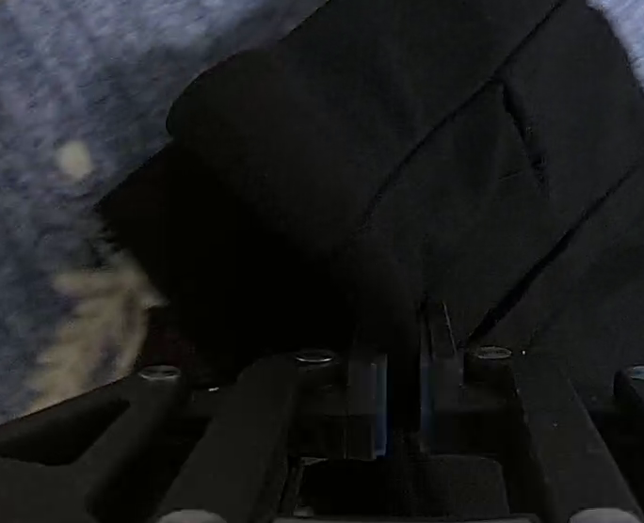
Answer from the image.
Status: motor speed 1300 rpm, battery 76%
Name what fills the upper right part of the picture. Dark, folded fabric with seams
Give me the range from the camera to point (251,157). 16.6 cm.
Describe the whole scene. A black gripper reaches in from the bottom of the view toward a piece of dark, seamed fabric. The fabric lies on a blue surface with a pale, leaf-like pattern on the left. The lighting is dim, so details around the gripper are hard to make out.
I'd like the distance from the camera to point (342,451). 10.2 cm.
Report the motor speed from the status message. 1300 rpm
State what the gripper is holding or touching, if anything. It seems to be touching black cloth, but it's too dark to be sure
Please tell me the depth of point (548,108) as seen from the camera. 20.6 cm.
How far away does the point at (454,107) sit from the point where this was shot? 19.3 cm.
